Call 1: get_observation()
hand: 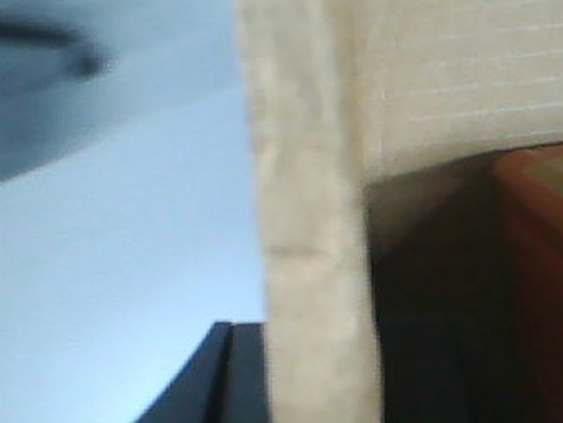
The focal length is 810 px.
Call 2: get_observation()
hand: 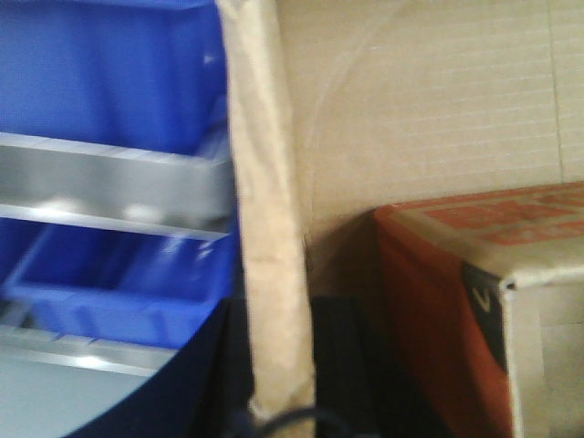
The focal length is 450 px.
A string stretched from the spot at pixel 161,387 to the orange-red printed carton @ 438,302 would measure 9.5 cm.
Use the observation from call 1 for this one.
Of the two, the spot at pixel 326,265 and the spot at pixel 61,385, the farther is the spot at pixel 61,385.
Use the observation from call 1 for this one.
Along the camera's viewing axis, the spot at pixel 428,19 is 23.4 cm out.
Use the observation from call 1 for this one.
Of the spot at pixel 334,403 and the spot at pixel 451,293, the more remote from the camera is the spot at pixel 451,293.
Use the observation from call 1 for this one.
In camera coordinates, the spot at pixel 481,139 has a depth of 23.6 cm.
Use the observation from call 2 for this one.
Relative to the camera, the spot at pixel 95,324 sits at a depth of 85.6 cm.
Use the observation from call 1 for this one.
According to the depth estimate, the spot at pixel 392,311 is 25.0 cm from the camera.
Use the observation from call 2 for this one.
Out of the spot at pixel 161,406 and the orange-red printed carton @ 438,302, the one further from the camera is the orange-red printed carton @ 438,302.
